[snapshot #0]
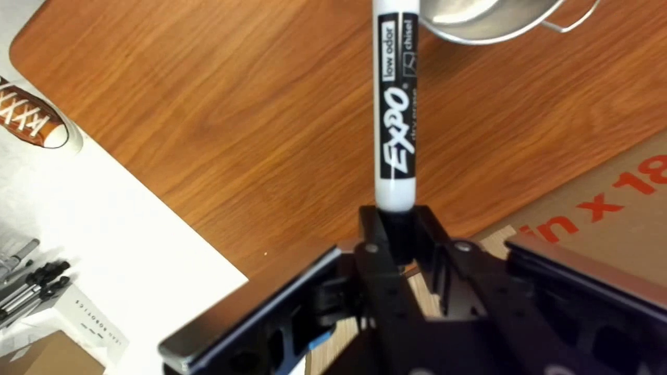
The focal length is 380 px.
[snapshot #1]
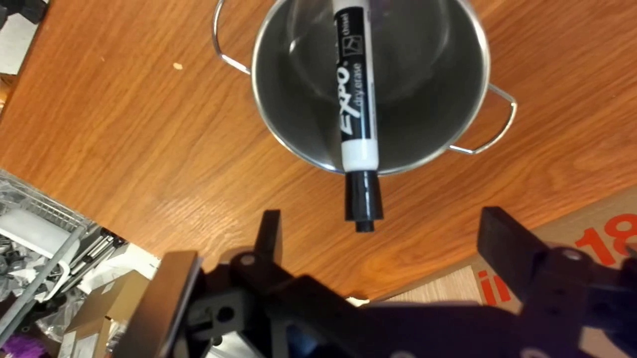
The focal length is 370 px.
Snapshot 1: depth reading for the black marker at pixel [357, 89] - 0.16 metres
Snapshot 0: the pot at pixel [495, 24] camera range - 0.23 metres
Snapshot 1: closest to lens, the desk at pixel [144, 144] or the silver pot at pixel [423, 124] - the silver pot
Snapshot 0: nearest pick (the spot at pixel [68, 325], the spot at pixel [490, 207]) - the spot at pixel [490, 207]
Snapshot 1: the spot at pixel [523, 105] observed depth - 0.22 metres
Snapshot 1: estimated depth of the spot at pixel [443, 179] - 0.26 metres
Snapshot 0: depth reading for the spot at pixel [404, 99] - 0.15 metres
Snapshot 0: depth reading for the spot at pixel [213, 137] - 0.30 metres
